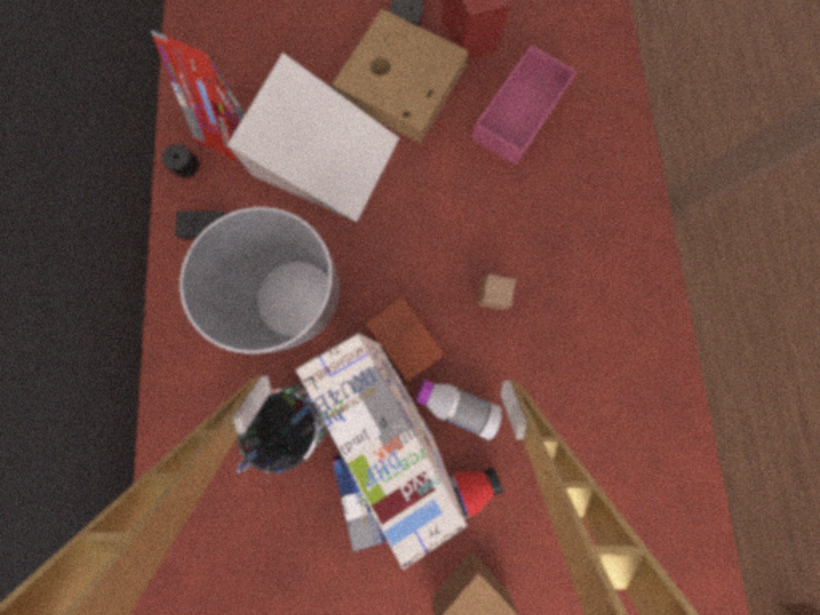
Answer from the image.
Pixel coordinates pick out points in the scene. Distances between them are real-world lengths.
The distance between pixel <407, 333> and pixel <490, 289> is 13 centimetres.
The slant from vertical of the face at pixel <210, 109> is 25 degrees.
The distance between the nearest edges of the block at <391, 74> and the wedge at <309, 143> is 1 centimetre.
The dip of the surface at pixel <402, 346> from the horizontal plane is 0 degrees.
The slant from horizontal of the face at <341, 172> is 22 degrees.
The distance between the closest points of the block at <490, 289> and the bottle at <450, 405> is 12 centimetres.
